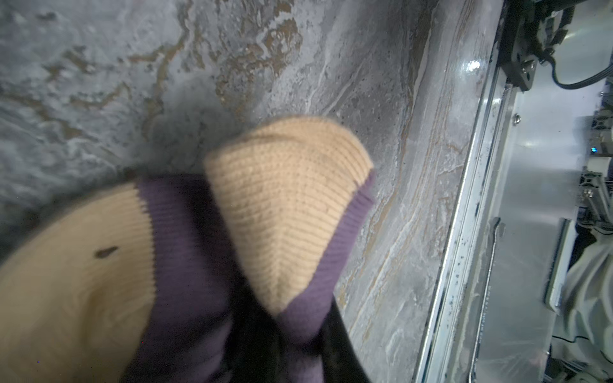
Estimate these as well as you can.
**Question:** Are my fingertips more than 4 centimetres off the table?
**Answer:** No.

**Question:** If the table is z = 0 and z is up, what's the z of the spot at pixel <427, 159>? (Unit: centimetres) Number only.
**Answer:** 0

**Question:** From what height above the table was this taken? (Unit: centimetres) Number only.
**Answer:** 9

